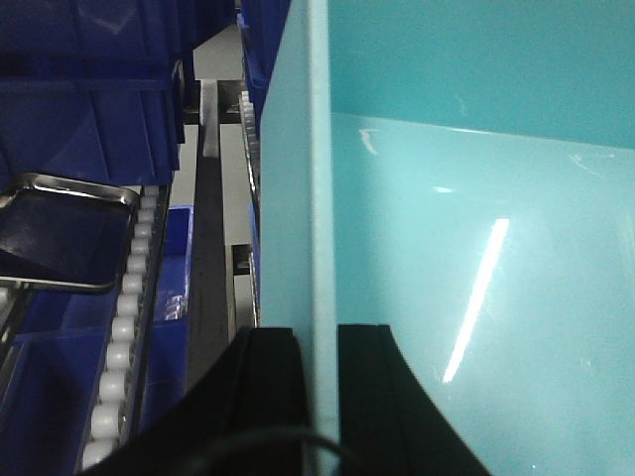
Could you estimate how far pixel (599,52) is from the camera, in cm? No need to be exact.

22

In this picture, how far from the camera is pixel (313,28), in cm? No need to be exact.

13

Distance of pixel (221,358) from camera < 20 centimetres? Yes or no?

Yes.

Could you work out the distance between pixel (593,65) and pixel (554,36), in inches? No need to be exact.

1

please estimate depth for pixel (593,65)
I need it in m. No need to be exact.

0.22

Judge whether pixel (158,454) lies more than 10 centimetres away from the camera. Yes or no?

No.

